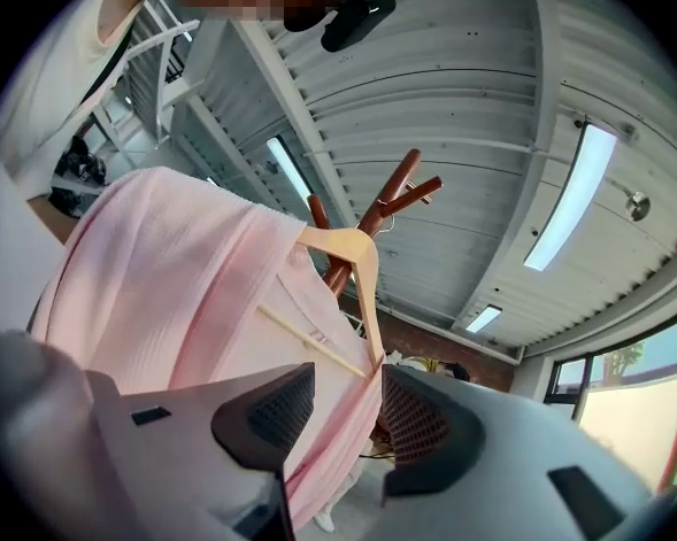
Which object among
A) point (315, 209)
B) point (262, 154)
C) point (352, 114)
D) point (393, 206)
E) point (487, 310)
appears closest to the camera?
point (315, 209)

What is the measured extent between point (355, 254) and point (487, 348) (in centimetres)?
556.7

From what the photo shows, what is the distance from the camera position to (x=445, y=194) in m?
1.551

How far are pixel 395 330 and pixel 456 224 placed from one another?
4.167 metres

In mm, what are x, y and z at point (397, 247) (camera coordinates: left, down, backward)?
(-1013, -402, -2895)

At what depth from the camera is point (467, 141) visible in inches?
33.48

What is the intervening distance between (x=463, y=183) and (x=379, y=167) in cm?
90.8

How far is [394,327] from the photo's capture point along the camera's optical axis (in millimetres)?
5157

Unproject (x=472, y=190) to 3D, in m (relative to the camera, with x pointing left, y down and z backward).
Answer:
(-1.270, -0.777, -1.310)

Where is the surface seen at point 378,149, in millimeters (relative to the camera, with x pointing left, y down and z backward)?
(-405, -1255, -1567)

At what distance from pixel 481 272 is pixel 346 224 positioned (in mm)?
2233

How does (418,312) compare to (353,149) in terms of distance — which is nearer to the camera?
(353,149)

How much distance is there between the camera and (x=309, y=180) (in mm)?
2633

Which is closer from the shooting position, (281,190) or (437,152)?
(437,152)

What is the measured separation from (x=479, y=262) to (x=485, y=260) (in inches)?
4.04

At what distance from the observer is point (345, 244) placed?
216 millimetres

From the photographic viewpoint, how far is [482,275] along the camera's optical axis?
2041 mm

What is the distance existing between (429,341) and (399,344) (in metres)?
0.912

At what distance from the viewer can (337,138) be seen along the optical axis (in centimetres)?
170.8

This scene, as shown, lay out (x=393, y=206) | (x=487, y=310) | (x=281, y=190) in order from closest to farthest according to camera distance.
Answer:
1. (x=393, y=206)
2. (x=487, y=310)
3. (x=281, y=190)

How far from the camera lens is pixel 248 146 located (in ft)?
8.615

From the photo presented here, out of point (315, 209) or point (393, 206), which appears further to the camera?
point (393, 206)

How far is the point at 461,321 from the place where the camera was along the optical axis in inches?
144.71
